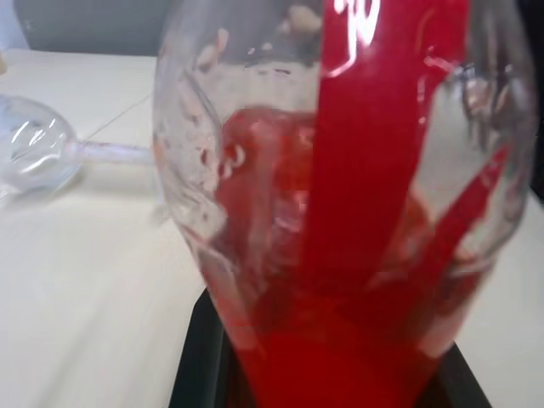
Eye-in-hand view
Depth check: is the surface at (222, 340) in front of the surface at (89, 320) from the camera's point of view?
Answer: yes
Could you check which is nearer to the camera, the surface at (181, 381) or the surface at (67, 178)?
Answer: surface at (181, 381)
Between the surface at (214, 348) and the surface at (109, 316), which is further from where the shot was taken?
Answer: surface at (109, 316)
how far away is the surface at (200, 317) from the camera in this shot
Give it in centimetres. A rough figure will do. Digits only.
Answer: 8
how far away is the surface at (214, 348) from the surface at (89, 320)
Give it in centimetres. A rough figure will do. Digits only.
Answer: 14
